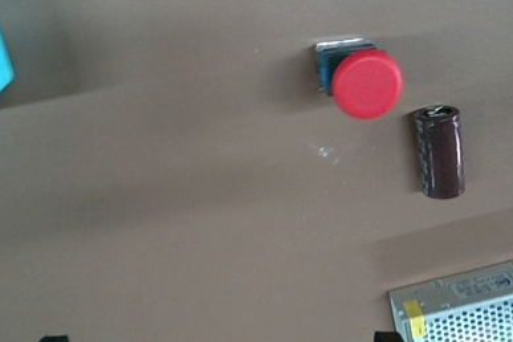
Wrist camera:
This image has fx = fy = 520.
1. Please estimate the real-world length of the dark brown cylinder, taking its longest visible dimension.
64 mm
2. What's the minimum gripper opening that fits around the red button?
39 mm
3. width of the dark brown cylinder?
27 mm
